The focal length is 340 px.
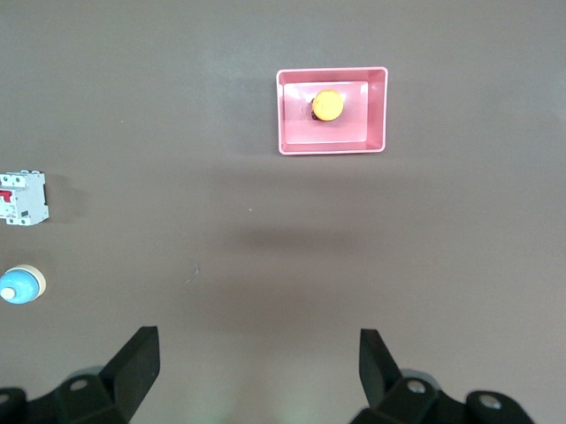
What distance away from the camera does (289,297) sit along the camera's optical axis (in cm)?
60.0

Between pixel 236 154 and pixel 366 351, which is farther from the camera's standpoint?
pixel 236 154

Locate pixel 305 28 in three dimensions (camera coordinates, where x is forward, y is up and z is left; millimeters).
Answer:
(491, 267, -29)

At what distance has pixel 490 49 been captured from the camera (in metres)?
0.499

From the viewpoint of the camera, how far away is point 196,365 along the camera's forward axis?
63.5 centimetres

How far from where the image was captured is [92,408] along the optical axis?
3.41 inches

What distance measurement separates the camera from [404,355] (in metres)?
0.631

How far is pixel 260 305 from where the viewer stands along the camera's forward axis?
0.604 meters

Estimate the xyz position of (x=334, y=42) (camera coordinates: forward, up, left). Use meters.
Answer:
(0.496, 0.249, -0.072)

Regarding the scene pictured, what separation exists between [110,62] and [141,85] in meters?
0.053

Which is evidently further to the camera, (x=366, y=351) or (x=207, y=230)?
(x=207, y=230)

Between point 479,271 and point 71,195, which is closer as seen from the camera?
point 71,195

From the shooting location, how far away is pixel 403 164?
542mm

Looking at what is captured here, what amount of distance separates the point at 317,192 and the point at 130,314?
396 mm

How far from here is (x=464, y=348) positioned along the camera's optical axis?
2.061 ft

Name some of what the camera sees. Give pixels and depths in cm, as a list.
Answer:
- pink box [332,72]: 46.3 cm
- yellow button [327,105]: 43.8 cm

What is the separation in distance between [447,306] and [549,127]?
332mm

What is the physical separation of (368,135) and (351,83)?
0.081 meters
